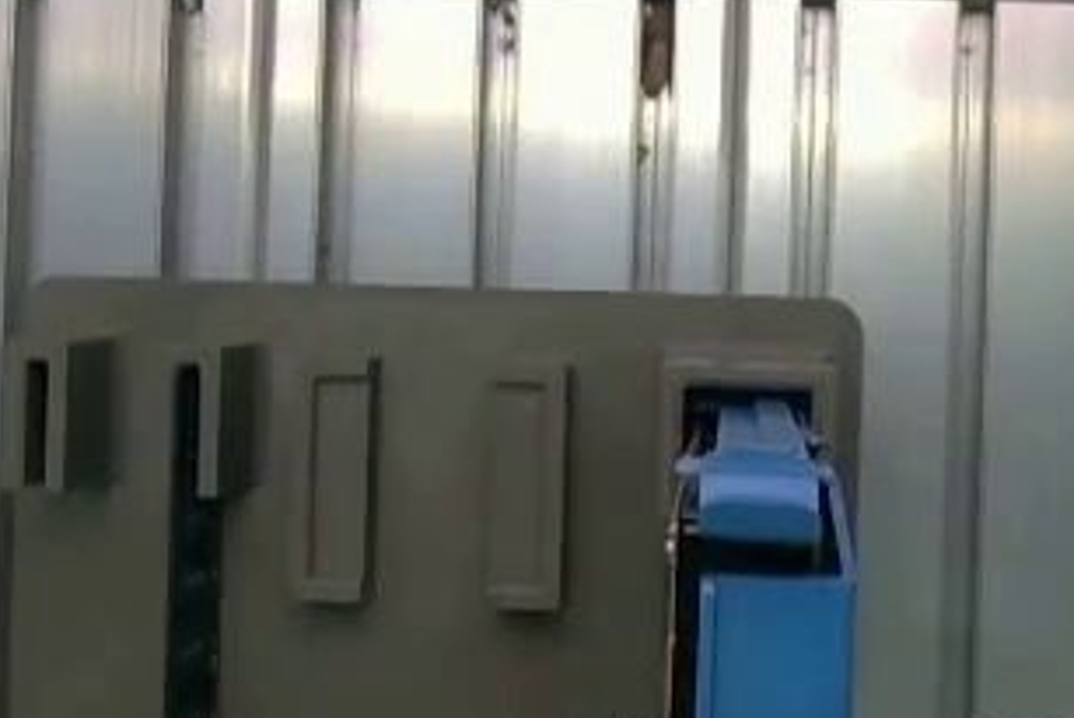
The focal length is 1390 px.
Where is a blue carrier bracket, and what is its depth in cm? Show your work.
Location: (764, 495)
Edges: (696, 590), (853, 583)
Size in the image = sqrt((853 - 696)^2 + (590 - 583)^2) = 157 px
Real size: about 2.1 cm
Distance from the camera = focal length * real size / size in the image = 1390 * 2.1 / 157 = 18.6 cm
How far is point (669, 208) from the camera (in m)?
0.350
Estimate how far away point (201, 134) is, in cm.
35.2
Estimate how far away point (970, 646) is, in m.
0.348
